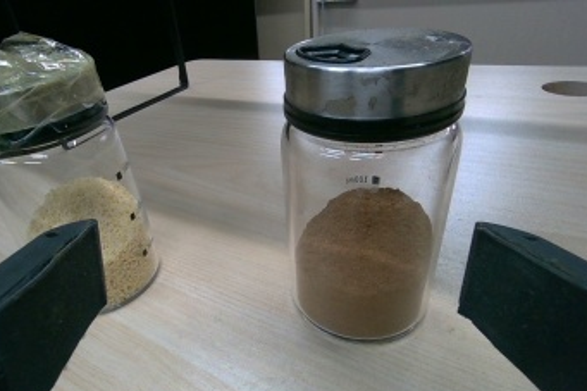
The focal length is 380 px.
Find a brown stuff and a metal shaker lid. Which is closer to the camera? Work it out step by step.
Brown stuff: at (364, 247), depth ≈ 12.5 cm
Metal shaker lid: at (376, 80), depth ≈ 9.6 cm
Depths: 9.6 < 12.5
Closer to the camera: metal shaker lid
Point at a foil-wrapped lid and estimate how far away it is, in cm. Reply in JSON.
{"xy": [40, 85], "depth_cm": 13.0}
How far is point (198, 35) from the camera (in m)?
1.214
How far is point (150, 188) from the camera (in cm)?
28.4
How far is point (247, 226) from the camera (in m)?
0.228
